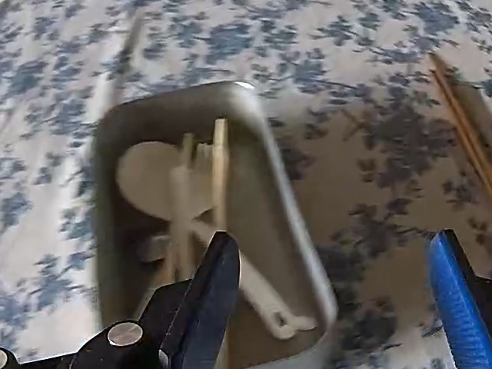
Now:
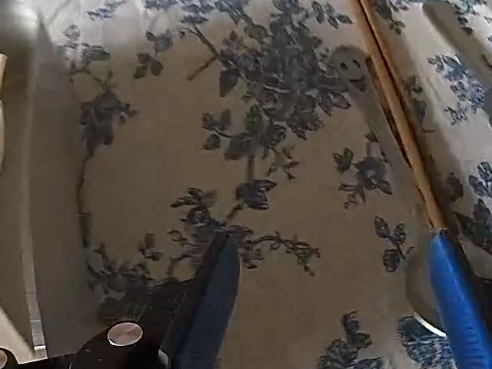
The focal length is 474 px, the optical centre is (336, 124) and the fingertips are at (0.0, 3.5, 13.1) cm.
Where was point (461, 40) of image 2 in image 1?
out of view
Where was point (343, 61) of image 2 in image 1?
[439, 128]
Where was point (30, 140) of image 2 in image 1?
[278, 174]
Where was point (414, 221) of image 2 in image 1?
out of view
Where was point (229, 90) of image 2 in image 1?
[372, 147]
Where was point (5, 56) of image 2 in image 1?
[226, 120]
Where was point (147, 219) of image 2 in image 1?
[337, 221]
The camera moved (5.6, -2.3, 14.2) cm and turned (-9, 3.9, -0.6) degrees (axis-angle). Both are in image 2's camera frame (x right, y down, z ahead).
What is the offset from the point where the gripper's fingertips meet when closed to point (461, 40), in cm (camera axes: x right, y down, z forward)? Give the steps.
In image 1: out of view, so can't triangulate
Depth ≈ 26.5 cm
Right of the camera ≈ 7.3 cm
Down from the camera ≈ -4.9 cm
From the fingertips = (right, down, depth) − fingertips = (7.3, -4.9, 26.5) − (0.0, 3.5, 13.1) = (7.3, -8.4, 13.4) cm
Would closing now pinch that exact spot? no
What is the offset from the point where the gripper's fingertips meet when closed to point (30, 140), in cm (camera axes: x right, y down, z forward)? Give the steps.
In image 1: (278, 174)
Lens distortion: too large to triangulate
Depth ≈ 13.8 cm
Right of the camera ≈ -10.5 cm
Down from the camera ≈ 0.5 cm
From the fingertips = (right, down, depth) − fingertips = (-10.5, 0.5, 13.8) − (0.0, 3.5, 13.1) = (-10.5, -3.0, 0.7) cm
Would closing now pinch that exact spot? no
